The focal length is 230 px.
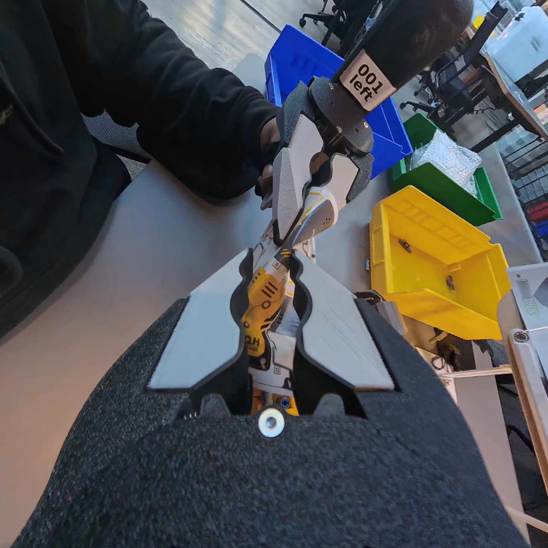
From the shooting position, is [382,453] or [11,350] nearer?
[382,453]

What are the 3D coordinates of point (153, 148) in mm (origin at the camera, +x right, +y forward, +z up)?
(-165, 316, 173)

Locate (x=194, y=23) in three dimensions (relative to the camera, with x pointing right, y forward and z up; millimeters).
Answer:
(-576, 1660, 1810)

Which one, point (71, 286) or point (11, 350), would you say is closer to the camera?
point (11, 350)

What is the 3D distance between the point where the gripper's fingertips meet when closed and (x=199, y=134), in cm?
23.6

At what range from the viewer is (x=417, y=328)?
1.426ft

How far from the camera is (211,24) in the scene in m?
1.745

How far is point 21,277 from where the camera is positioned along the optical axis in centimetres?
17.6

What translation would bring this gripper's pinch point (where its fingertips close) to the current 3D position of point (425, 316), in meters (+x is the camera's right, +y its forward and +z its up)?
(0.271, 0.258, -0.090)

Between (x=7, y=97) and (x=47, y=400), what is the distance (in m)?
0.236

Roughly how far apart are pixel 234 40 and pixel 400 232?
225.8cm

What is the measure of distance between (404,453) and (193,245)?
0.966 ft

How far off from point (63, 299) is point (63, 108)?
0.607ft

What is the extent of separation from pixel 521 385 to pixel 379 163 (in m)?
0.443

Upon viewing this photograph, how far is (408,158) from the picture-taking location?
2.189 ft

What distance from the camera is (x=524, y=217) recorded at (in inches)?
142.89

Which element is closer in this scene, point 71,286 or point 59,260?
point 59,260

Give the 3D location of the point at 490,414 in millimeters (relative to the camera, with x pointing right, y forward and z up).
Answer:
(409, 434, -266)

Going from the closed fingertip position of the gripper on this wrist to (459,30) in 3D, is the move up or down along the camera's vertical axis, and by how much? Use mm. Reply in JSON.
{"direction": "up", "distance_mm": 130}

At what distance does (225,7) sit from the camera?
1.934 m

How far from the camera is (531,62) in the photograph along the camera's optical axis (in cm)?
265.9

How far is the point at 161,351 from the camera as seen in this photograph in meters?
0.072

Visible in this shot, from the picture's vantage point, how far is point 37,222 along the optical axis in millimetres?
188

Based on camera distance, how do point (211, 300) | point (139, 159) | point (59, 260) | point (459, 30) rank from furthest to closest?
point (139, 159) > point (59, 260) > point (459, 30) > point (211, 300)

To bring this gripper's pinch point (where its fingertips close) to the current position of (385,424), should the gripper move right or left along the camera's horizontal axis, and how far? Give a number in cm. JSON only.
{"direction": "right", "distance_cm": 2.7}

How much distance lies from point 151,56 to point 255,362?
0.349 m

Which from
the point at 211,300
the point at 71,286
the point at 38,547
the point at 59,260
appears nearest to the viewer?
the point at 38,547
